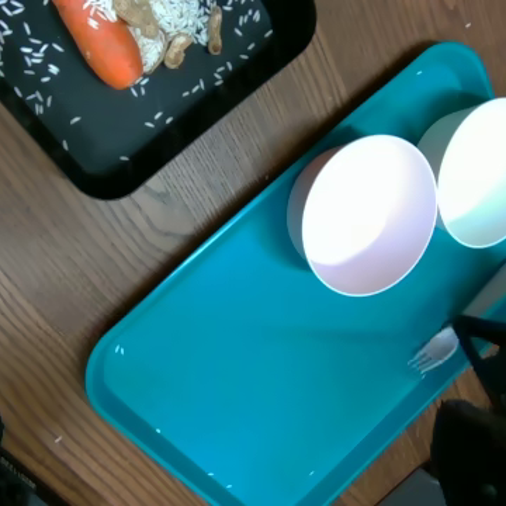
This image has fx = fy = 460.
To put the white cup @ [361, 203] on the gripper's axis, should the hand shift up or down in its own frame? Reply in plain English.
It's down.
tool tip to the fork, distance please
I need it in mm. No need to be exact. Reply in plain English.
Roughly 437mm.
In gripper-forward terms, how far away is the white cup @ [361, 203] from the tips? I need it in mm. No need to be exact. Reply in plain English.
About 278mm, forward only.
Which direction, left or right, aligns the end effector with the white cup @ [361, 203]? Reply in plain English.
Pretty sure it's right.
